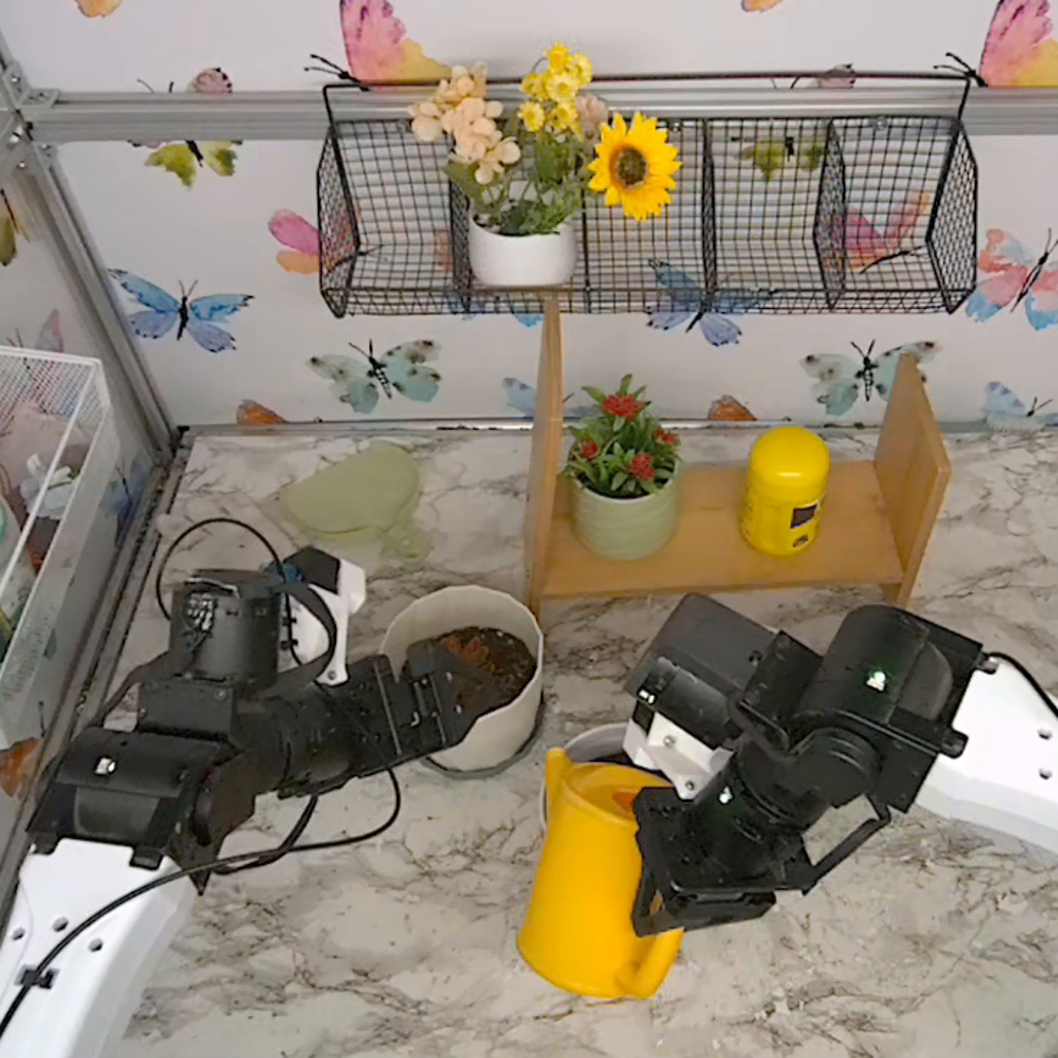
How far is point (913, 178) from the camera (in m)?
0.978
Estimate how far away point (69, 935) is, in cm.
45.4
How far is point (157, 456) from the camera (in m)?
1.254
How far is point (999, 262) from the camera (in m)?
1.108
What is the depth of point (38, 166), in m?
0.974
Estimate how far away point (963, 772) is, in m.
0.460
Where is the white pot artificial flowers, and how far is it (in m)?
(522, 178), 0.968 m
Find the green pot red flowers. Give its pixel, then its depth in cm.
(623, 463), 93.8 cm
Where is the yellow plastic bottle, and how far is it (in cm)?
(788, 467), 95.9 cm
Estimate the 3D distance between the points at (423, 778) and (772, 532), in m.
0.385
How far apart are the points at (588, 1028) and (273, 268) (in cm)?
77.8
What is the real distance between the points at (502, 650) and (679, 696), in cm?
43.2
